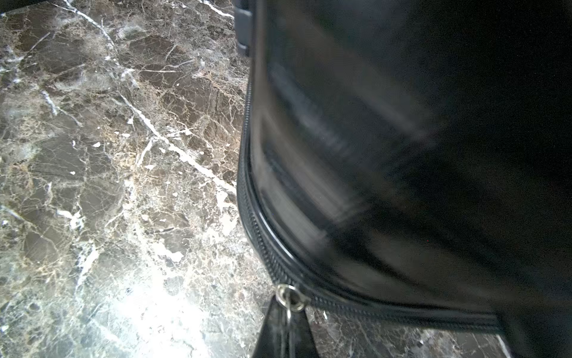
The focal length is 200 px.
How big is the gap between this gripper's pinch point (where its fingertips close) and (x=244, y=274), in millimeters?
101

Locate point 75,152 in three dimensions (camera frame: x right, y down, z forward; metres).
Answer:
(-0.234, -0.033, 0.225)

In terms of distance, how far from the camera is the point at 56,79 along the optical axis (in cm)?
26.6

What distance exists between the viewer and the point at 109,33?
1.019 ft

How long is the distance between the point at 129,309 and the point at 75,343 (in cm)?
4.1

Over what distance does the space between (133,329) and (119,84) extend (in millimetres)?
276

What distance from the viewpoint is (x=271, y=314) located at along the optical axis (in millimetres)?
74

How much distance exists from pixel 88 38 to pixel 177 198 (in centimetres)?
30.2

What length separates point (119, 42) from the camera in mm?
305

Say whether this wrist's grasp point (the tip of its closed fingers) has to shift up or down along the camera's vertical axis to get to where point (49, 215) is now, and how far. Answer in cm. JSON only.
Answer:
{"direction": "up", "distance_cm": 2.1}

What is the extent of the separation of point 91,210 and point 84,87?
17.2 centimetres

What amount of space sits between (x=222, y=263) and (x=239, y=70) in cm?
24.9

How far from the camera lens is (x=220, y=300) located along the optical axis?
17.6 centimetres

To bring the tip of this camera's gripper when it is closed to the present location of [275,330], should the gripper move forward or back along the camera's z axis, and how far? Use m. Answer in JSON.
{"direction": "back", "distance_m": 0.027}

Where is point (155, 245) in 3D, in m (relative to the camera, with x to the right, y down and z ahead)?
(-0.121, 0.056, 0.191)

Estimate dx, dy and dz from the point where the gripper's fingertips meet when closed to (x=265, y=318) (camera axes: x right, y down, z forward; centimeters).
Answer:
(-0.7, -0.4, -2.2)

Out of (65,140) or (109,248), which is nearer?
(109,248)

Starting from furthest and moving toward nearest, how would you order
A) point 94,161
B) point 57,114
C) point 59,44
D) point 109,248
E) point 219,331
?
point 59,44 → point 57,114 → point 94,161 → point 109,248 → point 219,331

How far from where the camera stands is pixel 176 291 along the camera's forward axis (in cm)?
17.7

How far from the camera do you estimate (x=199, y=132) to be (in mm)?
245

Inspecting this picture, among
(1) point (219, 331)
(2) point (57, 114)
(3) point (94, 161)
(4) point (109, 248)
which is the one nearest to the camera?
(1) point (219, 331)

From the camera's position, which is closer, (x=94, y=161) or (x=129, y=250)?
(x=129, y=250)

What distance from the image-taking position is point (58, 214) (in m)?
0.197

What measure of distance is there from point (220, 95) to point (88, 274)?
22.7 centimetres

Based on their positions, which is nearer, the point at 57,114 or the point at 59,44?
the point at 57,114

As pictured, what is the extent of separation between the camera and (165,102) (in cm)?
26.2

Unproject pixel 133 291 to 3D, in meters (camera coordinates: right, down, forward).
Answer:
(-0.131, 0.088, 0.175)
